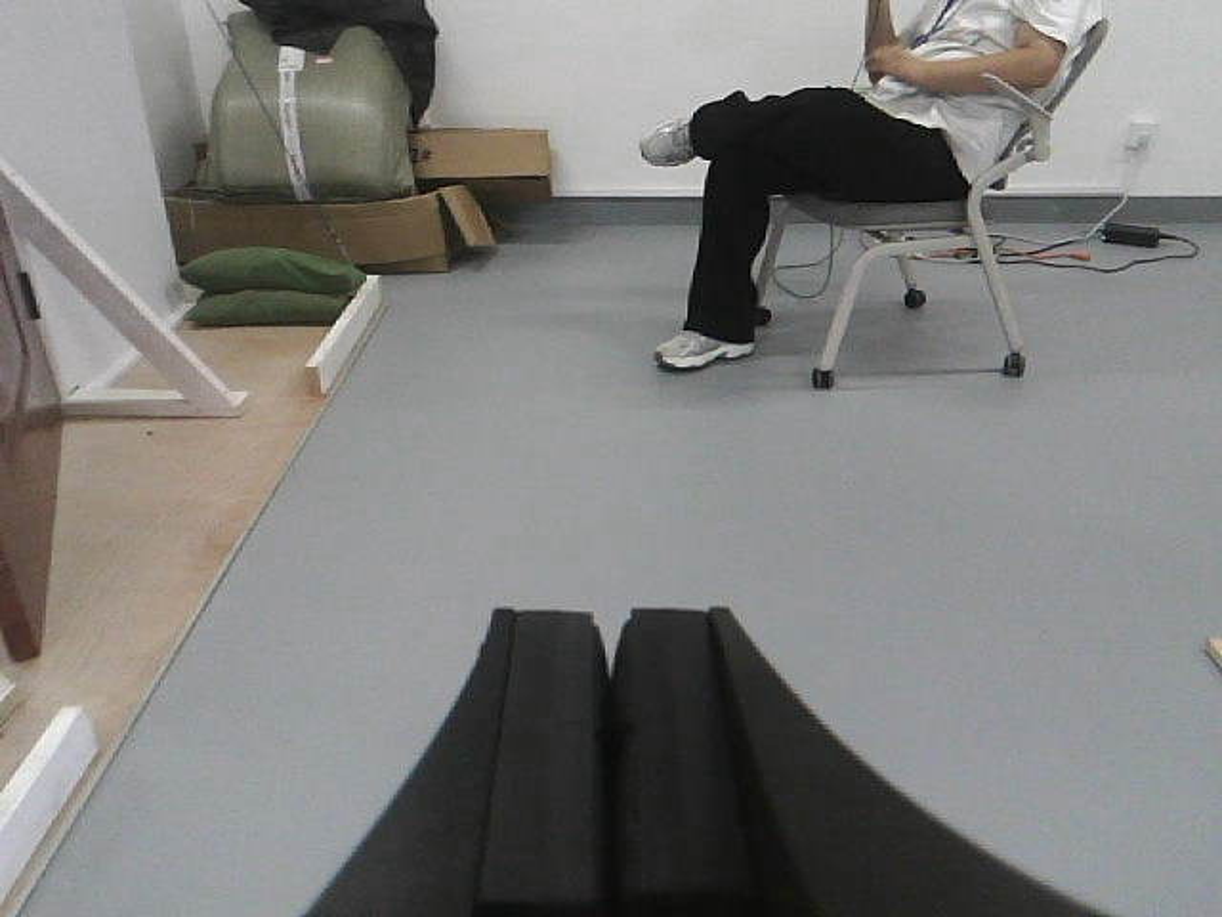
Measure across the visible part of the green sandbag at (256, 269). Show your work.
True span ≈ 47.3 cm
Edge pixels: (182, 268), (361, 271)
Span in the image = sqrt((361 - 182)^2 + (271 - 268)^2) = 179 px
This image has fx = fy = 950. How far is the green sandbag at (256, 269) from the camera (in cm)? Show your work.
Depth = focal length * true span / span in the image = 950 * 47.3 / 179 = 251.0 cm
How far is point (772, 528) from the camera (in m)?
1.77
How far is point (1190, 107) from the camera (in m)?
3.35
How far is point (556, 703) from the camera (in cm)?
10.8
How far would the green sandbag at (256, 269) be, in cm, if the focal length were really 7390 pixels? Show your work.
Depth = focal length * true span / span in the image = 7390 * 47.3 / 179 = 1952.8 cm
